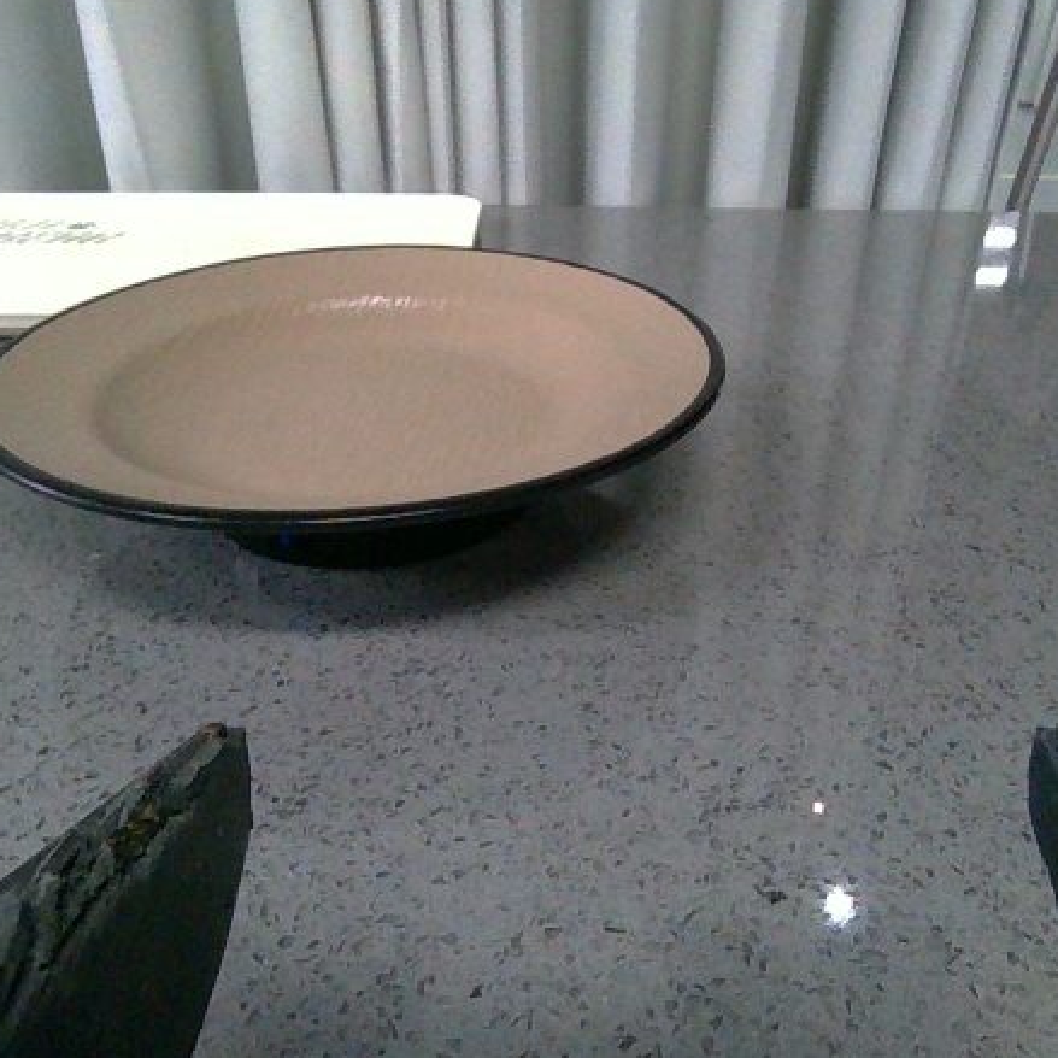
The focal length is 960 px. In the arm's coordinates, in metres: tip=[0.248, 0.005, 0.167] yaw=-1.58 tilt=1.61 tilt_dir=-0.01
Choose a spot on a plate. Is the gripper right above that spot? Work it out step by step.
Plate: pixel (350, 372)
Going straight down, the gripper lands: below the image
Offset right in the image ≈ -0.081 m
Offset up in the image ≈ 0.263 m
Image right, in the arm's axes = (cos(yaw), sin(yaw)) = (cos(-1.58), sin(-1.58)) = (-0.009, -1.000)
Image up, in the arm's axes = (-sin(yaw), cos(yaw)) = (1.000, -0.009)
Move = offset right × image right + offset up × image up = -0.081 × (-0.009, -1.000) + 0.263 × (1.000, -0.009) = (0.264, 0.079) m
Goal = tip + move = (0.248, 0.005) + (0.264, 0.079) = (0.512, 0.084) m
Distance to move = √(0.264² + 0.079²) = 0.276 m
Lined up (within 0.02 m)? 0.276 ≥ 0.02, so no
